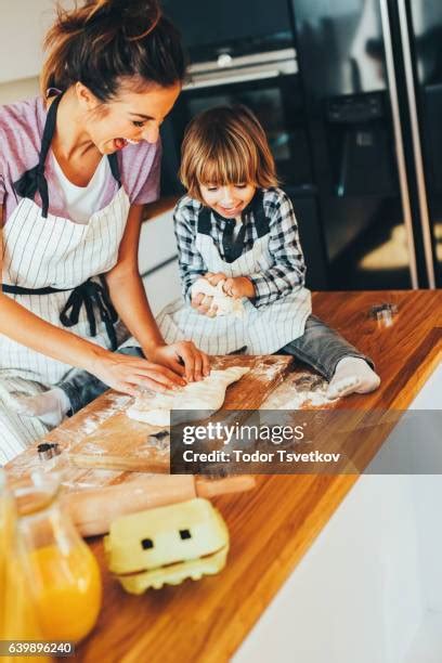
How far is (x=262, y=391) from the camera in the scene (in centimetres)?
137

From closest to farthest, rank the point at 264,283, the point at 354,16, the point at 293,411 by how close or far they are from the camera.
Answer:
the point at 293,411
the point at 264,283
the point at 354,16

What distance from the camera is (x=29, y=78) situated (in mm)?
3154

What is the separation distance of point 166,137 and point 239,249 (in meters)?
1.77

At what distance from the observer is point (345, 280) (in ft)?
10.5

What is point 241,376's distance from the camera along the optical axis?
1434 millimetres

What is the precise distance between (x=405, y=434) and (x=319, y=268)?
1905 millimetres

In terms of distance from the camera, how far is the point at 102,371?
1448mm

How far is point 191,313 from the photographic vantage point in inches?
68.4

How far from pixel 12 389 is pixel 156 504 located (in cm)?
65

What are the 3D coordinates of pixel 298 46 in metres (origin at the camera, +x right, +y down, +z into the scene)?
(0.27, -0.99, 2.93)

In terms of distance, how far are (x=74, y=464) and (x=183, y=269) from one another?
598 millimetres

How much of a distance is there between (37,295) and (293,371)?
537 millimetres

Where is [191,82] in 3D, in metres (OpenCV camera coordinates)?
(-0.11, -0.93, 3.16)

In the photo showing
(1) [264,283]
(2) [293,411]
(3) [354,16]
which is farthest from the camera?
(3) [354,16]

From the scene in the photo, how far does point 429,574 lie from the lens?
4.84ft

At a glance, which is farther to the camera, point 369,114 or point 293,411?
point 369,114

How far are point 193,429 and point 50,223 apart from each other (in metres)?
0.51

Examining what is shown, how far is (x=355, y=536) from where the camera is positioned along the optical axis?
117 cm

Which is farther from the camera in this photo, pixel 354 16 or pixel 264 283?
pixel 354 16

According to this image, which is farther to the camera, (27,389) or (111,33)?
(27,389)

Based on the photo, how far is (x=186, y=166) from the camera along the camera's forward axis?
1637 mm

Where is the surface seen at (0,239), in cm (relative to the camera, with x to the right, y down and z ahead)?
(-40, -17, 153)
